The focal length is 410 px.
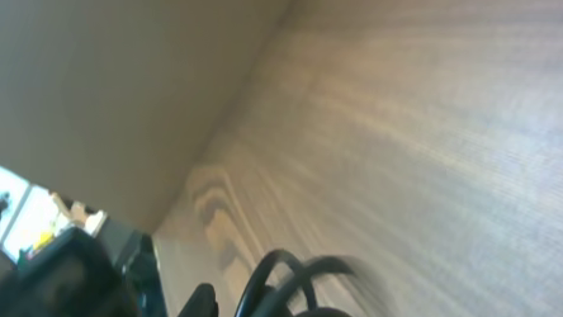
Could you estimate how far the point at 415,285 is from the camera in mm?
340

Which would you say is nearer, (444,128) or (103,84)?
(444,128)

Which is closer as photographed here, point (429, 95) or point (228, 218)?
point (429, 95)

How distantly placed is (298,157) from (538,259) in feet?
1.03

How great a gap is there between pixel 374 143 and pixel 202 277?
34.4cm

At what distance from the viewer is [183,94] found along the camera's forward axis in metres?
0.80

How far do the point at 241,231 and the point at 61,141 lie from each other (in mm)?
424

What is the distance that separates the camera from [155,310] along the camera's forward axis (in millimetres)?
1990

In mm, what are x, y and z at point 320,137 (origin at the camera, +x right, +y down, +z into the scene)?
(48, -27, 536)

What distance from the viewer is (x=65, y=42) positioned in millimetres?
697

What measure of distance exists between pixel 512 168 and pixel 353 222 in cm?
15.4

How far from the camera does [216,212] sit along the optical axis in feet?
2.23

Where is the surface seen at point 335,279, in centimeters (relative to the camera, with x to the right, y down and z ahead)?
(5.1, 11.8, 40.9)

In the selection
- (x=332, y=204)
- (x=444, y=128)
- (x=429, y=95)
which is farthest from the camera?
(x=332, y=204)

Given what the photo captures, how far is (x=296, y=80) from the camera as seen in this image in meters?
0.65

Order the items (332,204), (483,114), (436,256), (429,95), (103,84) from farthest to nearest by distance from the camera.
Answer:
(103,84), (332,204), (429,95), (483,114), (436,256)

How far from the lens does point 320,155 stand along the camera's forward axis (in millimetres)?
519

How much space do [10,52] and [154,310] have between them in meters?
1.64

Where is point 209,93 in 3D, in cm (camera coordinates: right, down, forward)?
(-14.5, -13.1, 81.4)

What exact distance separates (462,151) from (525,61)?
0.285ft

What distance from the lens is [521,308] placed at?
27.6 centimetres

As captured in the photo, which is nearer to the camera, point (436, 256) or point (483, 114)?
point (436, 256)

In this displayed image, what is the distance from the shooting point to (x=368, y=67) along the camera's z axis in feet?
1.70
